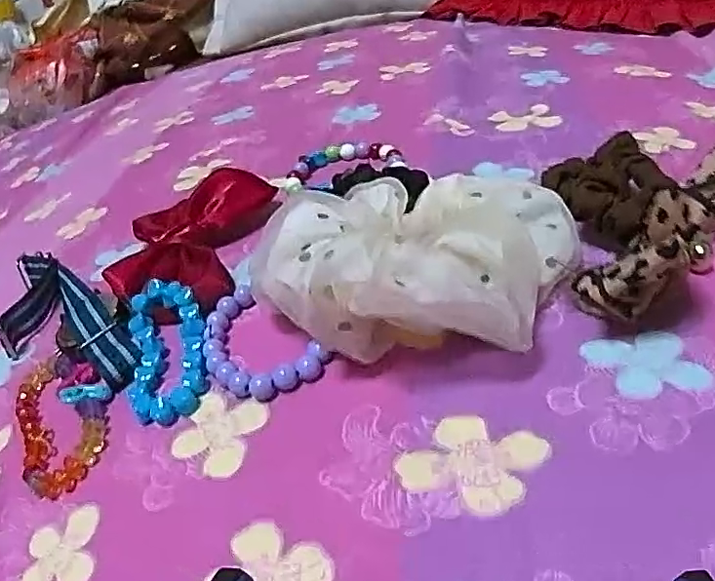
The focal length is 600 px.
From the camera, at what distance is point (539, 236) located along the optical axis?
0.717ft

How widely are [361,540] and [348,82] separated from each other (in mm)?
426

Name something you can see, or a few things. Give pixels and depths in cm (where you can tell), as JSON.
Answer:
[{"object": "purple bead bracelet", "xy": [261, 352]}, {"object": "leopard bow", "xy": [661, 235], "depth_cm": 18.6}, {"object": "cream scrunchie", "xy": [417, 274], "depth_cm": 18.7}]

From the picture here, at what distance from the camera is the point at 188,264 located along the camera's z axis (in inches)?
10.70

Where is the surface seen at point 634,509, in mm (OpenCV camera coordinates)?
(76, 58, 144)

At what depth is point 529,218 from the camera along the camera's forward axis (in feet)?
0.740

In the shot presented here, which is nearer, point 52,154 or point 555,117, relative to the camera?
point 555,117

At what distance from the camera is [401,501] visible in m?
0.165

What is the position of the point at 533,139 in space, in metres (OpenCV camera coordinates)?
(0.100, -0.093, 0.341)

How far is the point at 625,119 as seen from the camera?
35.0cm

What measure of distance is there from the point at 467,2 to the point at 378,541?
2.174 ft

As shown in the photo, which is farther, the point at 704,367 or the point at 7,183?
the point at 7,183

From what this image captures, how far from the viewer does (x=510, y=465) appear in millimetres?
166

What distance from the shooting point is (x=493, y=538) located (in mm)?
149

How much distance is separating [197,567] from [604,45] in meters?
0.532

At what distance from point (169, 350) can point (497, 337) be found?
141mm

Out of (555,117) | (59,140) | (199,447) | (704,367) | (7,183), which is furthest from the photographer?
(59,140)

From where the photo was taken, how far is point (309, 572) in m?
0.153
